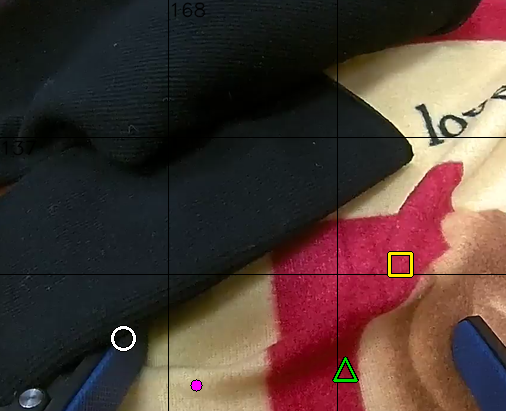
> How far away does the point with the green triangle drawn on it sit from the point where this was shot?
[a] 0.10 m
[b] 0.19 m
[a] 0.10 m
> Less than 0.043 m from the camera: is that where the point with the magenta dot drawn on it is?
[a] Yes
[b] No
[b] No
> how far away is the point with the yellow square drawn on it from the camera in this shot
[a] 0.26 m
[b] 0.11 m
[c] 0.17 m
[b] 0.11 m
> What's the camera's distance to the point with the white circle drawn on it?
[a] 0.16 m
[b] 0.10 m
[b] 0.10 m
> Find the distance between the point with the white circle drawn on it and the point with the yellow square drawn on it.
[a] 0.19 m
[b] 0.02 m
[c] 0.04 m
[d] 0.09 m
[d] 0.09 m
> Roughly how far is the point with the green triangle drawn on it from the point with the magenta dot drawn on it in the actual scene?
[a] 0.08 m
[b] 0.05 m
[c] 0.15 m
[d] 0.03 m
[b] 0.05 m
